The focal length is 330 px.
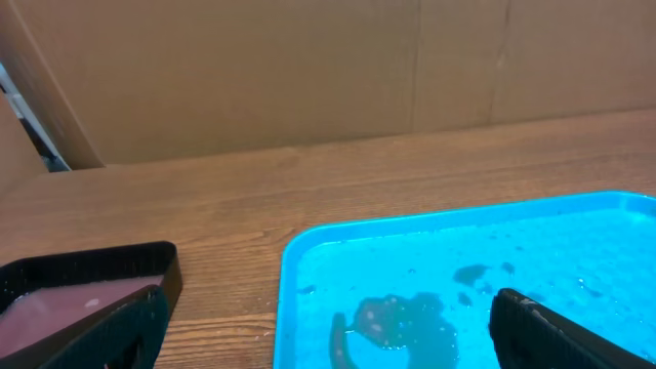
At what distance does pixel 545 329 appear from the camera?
0.237ft

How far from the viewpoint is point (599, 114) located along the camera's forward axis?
1.971 ft

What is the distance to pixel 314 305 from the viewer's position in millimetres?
294

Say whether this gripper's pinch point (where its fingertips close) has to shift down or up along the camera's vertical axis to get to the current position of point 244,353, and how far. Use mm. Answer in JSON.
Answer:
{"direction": "down", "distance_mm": 101}

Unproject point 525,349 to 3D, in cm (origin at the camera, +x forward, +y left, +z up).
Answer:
(8.0, -4.8, -4.0)

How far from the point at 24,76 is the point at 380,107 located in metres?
0.596

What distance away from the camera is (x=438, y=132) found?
0.602 metres

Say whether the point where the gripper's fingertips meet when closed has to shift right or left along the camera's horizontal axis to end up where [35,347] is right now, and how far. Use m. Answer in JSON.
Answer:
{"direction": "left", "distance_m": 0.052}

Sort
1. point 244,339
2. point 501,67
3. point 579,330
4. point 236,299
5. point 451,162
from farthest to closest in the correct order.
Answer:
1. point 501,67
2. point 451,162
3. point 236,299
4. point 244,339
5. point 579,330

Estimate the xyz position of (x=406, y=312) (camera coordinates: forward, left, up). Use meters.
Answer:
(0.280, -0.065, -0.106)

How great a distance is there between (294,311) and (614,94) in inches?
26.50

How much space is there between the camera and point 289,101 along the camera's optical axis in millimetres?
575

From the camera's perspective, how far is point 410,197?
436 millimetres

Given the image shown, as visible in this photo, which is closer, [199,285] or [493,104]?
[199,285]

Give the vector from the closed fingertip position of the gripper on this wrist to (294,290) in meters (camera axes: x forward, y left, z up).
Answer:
(0.214, 0.032, -0.064)

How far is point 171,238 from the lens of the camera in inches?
16.11

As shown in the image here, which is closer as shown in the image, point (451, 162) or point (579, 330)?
point (579, 330)

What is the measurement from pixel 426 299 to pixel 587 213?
0.227 meters

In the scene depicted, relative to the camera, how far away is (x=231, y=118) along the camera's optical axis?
58.9 cm

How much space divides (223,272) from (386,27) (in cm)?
42.4

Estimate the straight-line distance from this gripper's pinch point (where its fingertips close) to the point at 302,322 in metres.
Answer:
0.203

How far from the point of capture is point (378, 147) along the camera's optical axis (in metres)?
0.575

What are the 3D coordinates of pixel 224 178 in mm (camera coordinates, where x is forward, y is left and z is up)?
(531, 167, 11)

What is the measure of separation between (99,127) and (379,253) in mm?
559

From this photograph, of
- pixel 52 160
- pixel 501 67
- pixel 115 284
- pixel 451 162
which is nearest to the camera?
pixel 115 284

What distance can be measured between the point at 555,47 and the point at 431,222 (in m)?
0.409

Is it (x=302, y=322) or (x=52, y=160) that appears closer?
(x=302, y=322)
